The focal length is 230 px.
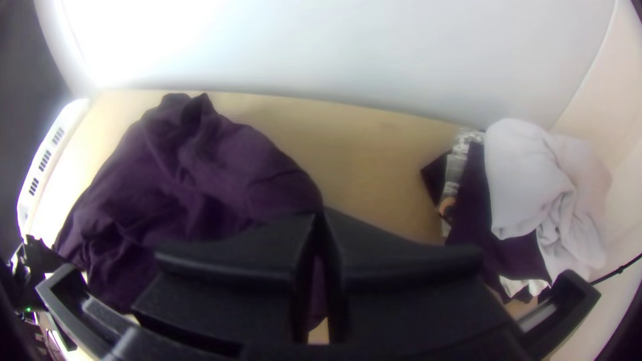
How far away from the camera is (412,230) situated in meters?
0.293

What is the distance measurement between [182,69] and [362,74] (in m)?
0.486

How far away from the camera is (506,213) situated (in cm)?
17.3

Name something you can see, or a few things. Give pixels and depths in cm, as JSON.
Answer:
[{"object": "patterned strip", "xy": [460, 166], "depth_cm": 28.0}]

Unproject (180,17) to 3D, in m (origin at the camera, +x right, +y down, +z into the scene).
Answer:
(-0.334, -0.320, 0.396)

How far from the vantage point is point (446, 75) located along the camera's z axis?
0.437m

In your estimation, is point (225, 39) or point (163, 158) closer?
point (163, 158)

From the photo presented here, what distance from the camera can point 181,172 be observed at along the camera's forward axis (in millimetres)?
294

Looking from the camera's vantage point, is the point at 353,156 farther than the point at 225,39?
No

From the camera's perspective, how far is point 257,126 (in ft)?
1.307

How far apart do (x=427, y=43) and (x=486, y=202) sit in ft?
1.092

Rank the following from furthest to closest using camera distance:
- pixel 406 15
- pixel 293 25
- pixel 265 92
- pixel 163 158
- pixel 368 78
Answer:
pixel 265 92 → pixel 368 78 → pixel 293 25 → pixel 406 15 → pixel 163 158

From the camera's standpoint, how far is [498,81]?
409 mm

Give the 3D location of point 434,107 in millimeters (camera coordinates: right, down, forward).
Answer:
(281, -113, 517)

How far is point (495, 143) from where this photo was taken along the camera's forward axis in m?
0.232

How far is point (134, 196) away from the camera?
275 millimetres

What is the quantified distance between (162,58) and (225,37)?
24.8cm

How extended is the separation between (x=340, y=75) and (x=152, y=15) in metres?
0.521
